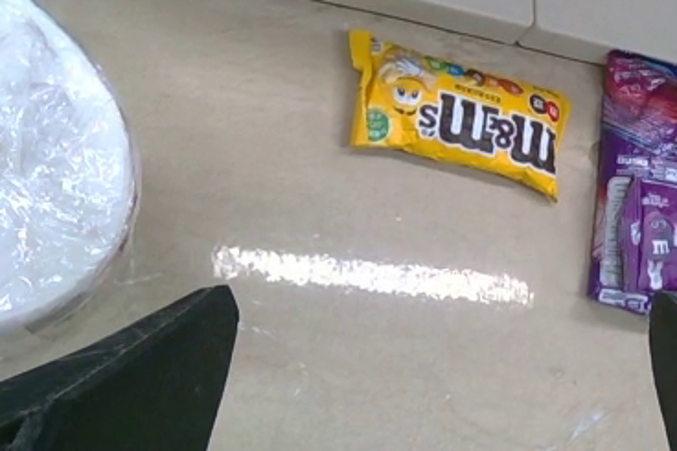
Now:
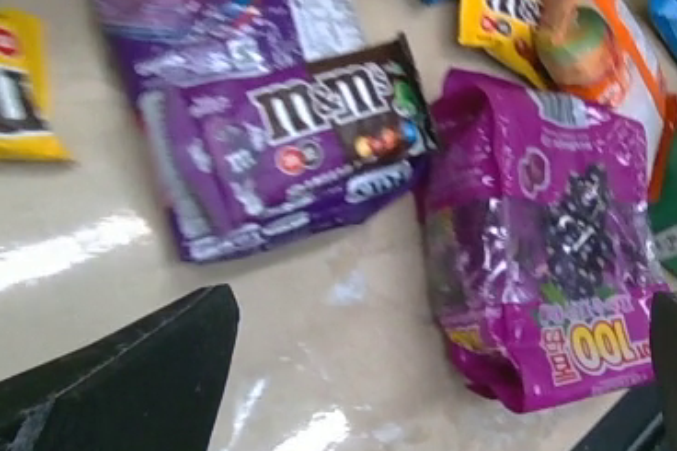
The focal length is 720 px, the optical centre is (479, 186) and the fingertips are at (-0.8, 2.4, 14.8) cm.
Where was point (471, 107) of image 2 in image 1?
out of view
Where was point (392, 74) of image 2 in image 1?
out of view
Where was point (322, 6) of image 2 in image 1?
out of view
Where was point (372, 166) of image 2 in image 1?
out of view
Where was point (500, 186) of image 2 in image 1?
out of view
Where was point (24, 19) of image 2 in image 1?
[564, 101]
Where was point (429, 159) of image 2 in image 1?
out of view
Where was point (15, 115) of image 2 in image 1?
[543, 157]
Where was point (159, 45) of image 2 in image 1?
[638, 148]
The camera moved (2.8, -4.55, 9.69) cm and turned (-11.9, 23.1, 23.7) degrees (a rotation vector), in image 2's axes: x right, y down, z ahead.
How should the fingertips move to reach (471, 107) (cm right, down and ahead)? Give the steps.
Same point in image 1: out of view, so can't triangulate
Depth ≈ 35.8 cm
Right of the camera = (x − centre x) × depth / focal length = (471 − 479) × 35.8 / 720 = -0.4 cm
Down from the camera = (y − centre y) × depth / focal length = (107 − 186) × 35.8 / 720 = -3.9 cm
From the fingertips = (right, down, depth) − fingertips = (-0.4, -3.9, 35.8) − (-0.8, 2.4, 14.8) = (0.4, -6.3, 21.0) cm
Would the fingertips close on that exact spot? no
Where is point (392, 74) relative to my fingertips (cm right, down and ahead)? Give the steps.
Same point in image 1: out of view, so can't triangulate
Depth ≈ 35.3 cm
Right of the camera = (x − centre x) × depth / focal length = (392 − 479) × 35.3 / 720 = -4.3 cm
Down from the camera = (y − centre y) × depth / focal length = (74 − 186) × 35.3 / 720 = -5.5 cm
From the fingertips = (right, down, depth) − fingertips = (-4.3, -5.5, 35.3) − (-0.8, 2.4, 14.8) = (-3.5, -7.9, 20.5) cm
Would the fingertips close on that exact spot? no
